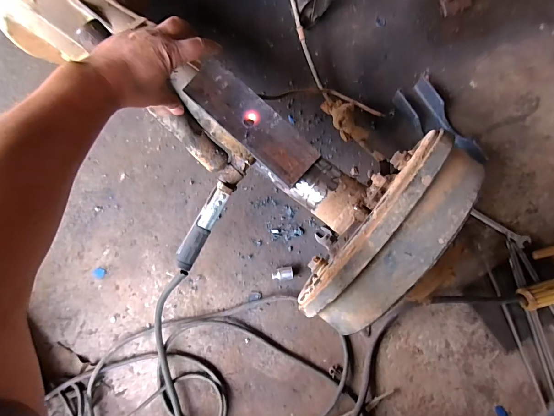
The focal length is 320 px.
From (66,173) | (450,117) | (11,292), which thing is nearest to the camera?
(11,292)

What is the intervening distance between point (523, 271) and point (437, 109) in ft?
1.103

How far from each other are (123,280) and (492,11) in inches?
36.83

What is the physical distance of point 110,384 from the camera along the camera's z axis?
607 mm

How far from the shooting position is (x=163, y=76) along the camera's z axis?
0.372 m

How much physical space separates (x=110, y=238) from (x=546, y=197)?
2.780 ft

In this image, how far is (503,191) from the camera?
0.617 metres

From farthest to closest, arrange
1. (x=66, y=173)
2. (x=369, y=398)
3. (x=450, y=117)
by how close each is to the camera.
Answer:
(x=450, y=117), (x=369, y=398), (x=66, y=173)

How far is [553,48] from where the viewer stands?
646 millimetres

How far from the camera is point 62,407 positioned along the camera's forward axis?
59.6cm

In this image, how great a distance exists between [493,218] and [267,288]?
452 mm

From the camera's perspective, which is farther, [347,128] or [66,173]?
[347,128]

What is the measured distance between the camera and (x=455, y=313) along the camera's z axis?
0.588m

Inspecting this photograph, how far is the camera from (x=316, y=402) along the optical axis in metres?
0.585

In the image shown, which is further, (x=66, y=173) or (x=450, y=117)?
(x=450, y=117)

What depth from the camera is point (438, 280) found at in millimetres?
410

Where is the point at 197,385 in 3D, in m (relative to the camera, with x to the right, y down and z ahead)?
(-0.150, 0.332, 0.605)

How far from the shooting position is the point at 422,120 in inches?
25.85

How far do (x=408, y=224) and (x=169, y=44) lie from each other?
0.332m

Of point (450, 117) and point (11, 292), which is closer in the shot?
point (11, 292)

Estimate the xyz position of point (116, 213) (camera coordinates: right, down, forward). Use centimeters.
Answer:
(-32.6, 1.1, 65.8)

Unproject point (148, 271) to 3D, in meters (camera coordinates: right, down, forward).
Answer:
(-0.254, 0.126, 0.638)

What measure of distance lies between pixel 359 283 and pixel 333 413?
35.5 cm
